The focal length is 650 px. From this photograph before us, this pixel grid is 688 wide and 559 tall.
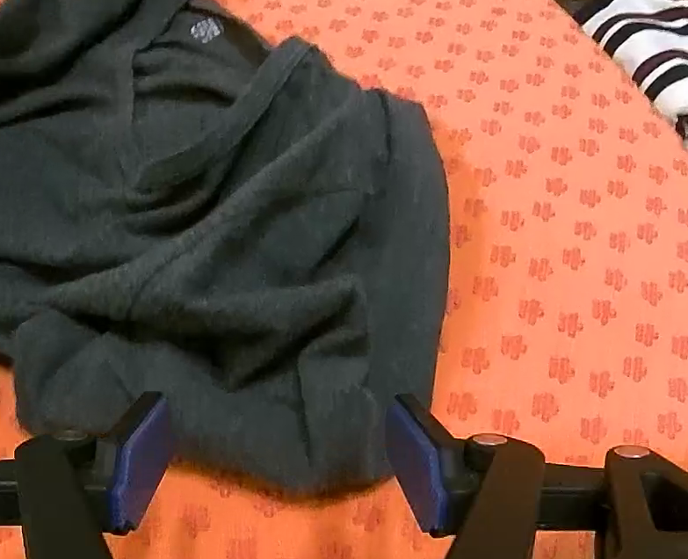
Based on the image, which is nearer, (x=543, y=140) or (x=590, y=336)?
(x=590, y=336)

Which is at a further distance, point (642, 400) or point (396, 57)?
point (396, 57)

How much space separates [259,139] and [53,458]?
0.653ft

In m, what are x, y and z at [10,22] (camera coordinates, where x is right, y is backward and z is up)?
(-0.182, -0.308, 0.142)

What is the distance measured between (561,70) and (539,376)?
20.1cm

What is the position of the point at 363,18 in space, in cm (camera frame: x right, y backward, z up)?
(1.4, -38.8, 16.3)

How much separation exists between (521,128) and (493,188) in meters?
0.048

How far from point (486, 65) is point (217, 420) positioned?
257 mm

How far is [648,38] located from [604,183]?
1.366ft

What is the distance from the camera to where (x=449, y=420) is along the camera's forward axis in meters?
0.238

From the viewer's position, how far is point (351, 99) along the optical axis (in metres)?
0.291

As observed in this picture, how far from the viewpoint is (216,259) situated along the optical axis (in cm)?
23.7

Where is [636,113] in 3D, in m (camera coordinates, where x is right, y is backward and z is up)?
(0.168, -0.337, 0.092)

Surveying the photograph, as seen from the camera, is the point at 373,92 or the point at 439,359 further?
the point at 373,92

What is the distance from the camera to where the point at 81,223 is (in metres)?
0.275

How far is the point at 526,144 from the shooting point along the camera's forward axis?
325mm

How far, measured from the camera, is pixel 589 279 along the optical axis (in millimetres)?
275

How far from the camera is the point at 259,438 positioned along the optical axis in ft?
0.716

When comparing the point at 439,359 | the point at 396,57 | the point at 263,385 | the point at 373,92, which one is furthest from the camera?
the point at 396,57

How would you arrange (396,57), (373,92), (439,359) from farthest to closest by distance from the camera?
1. (396,57)
2. (373,92)
3. (439,359)

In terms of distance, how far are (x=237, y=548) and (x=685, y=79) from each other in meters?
0.603

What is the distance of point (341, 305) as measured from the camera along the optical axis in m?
0.226

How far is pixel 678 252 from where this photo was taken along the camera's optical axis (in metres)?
0.284
